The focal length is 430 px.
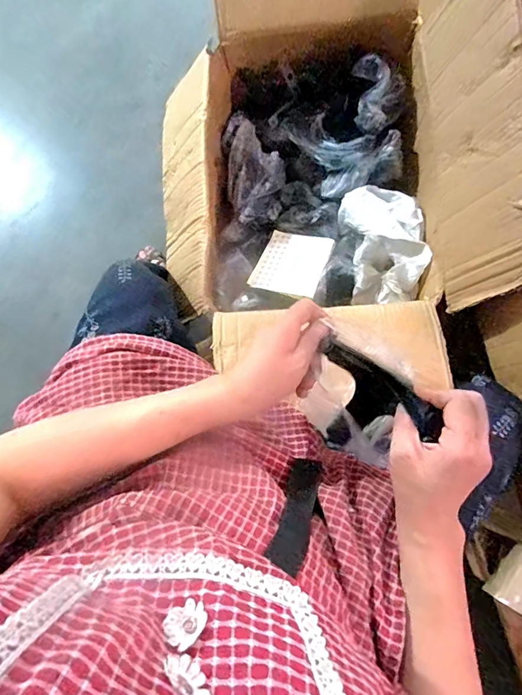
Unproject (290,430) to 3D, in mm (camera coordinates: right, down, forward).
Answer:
(35, 97, 507)

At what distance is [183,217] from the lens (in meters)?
0.745

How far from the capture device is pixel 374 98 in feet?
2.516

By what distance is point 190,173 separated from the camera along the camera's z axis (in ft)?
2.347

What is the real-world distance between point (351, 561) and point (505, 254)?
406 mm

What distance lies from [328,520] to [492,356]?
1.243 feet

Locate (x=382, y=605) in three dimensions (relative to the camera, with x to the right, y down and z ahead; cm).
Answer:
(10.4, 22.1, 37.2)

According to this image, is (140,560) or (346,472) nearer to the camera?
(140,560)

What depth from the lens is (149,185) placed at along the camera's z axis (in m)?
1.213

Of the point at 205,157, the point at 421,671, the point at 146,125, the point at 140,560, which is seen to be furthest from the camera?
the point at 146,125

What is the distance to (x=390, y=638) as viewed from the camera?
358mm

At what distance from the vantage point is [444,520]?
371 mm

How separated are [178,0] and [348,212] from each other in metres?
0.978

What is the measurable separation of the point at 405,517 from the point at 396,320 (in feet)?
1.081

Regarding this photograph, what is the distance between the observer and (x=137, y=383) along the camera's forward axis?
487 mm

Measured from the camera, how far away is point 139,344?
0.509m

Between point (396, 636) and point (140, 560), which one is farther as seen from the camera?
point (396, 636)

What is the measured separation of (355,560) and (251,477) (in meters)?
0.117

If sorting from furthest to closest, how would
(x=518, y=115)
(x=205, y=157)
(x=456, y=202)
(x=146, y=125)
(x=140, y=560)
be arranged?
(x=146, y=125)
(x=205, y=157)
(x=456, y=202)
(x=518, y=115)
(x=140, y=560)

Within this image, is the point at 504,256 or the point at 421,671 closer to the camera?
the point at 421,671

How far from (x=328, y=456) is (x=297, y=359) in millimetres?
135

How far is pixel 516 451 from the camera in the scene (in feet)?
1.946

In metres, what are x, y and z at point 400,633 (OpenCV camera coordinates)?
(0.115, 0.236, 0.358)
